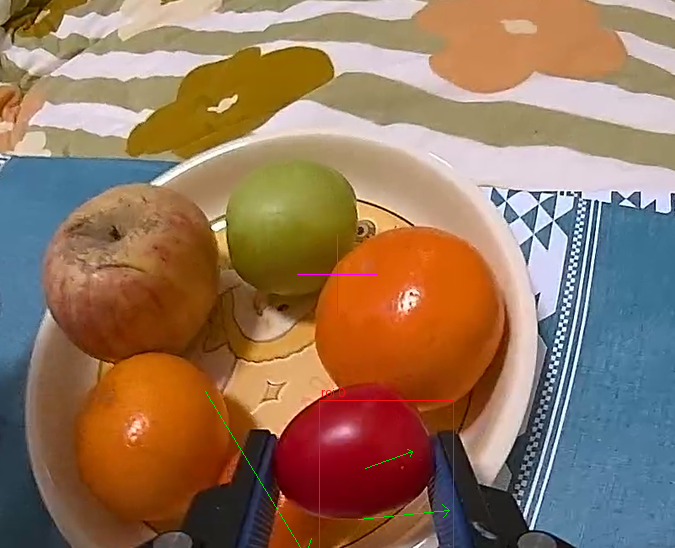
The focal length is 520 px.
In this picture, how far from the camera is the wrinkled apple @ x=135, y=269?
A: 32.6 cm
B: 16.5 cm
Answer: B
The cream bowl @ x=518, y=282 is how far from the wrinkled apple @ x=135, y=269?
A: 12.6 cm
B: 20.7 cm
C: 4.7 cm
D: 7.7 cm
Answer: A
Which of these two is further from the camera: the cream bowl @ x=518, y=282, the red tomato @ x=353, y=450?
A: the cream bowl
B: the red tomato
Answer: A
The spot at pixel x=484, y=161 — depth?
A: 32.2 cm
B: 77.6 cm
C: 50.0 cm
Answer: C
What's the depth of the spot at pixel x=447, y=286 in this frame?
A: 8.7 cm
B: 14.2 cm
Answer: B
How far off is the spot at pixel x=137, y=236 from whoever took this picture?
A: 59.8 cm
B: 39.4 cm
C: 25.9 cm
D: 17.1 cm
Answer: D
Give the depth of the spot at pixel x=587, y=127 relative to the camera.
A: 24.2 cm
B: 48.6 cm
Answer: B
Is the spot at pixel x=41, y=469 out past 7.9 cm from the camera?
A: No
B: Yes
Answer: B
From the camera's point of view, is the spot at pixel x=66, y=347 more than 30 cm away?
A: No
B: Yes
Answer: A
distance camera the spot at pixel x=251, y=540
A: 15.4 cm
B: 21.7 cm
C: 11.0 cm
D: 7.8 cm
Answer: D
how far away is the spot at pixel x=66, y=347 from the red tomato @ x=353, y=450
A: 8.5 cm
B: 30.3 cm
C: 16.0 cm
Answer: C
